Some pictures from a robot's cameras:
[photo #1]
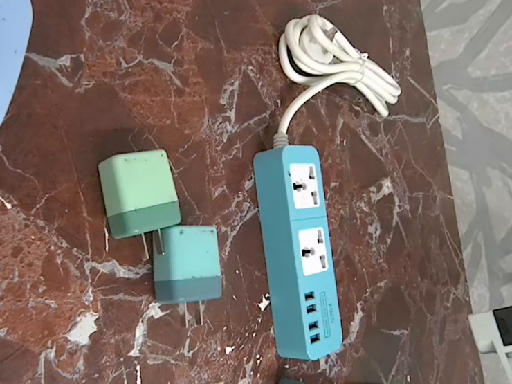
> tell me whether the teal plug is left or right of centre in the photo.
left
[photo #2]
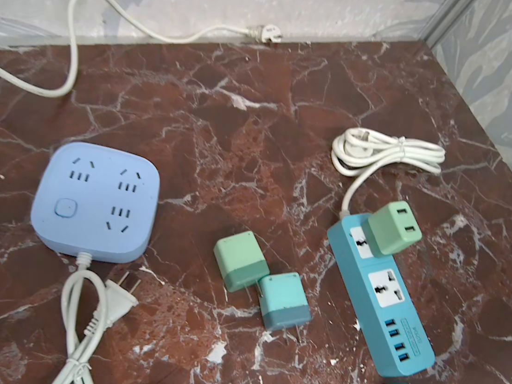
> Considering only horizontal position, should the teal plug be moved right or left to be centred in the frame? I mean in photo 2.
left
